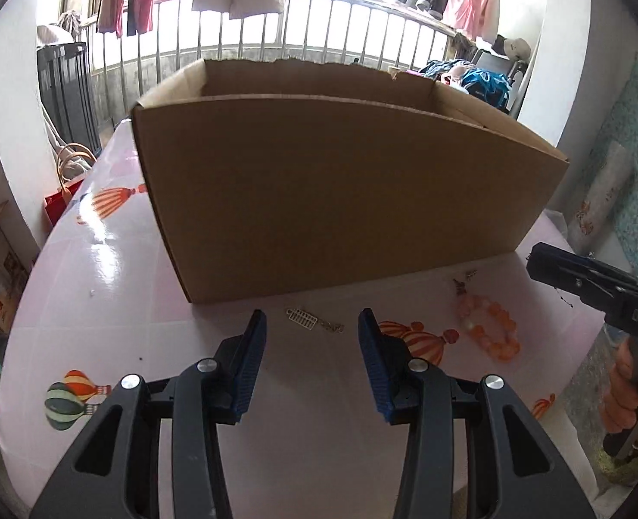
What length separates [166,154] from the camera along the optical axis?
76mm

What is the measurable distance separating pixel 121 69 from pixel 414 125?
2.153 meters

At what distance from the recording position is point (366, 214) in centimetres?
12.5

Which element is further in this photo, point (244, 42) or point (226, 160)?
point (244, 42)

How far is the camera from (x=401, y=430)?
0.361 ft

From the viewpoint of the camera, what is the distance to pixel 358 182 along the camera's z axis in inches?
4.29

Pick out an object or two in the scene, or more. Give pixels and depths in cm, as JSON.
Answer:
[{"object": "silver charm", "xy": [302, 319], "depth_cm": 15.0}]

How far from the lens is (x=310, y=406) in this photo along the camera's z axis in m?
0.116

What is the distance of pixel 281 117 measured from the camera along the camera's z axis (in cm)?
7.9

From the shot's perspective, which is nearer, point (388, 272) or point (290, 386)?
point (290, 386)

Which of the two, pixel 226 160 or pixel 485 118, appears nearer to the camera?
pixel 226 160

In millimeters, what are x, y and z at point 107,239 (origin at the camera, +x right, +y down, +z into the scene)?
(-174, -15, 167)

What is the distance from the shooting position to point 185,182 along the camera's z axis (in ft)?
0.286

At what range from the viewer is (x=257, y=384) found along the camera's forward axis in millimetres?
120

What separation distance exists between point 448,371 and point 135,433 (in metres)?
0.155

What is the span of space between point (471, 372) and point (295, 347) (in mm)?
109

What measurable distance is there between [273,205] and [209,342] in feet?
0.271

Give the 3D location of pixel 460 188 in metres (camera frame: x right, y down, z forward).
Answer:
(0.077, -0.038, 0.126)
